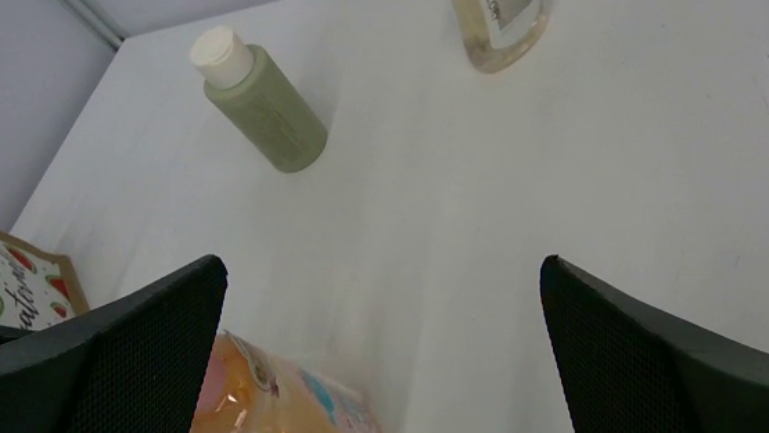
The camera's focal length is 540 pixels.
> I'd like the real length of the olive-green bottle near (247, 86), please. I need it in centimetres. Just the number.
16.1
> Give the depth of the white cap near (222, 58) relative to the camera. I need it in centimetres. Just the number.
46.3
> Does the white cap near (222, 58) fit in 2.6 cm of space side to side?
no
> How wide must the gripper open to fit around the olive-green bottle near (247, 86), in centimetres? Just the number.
6.3
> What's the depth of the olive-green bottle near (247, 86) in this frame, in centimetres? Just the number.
48.1
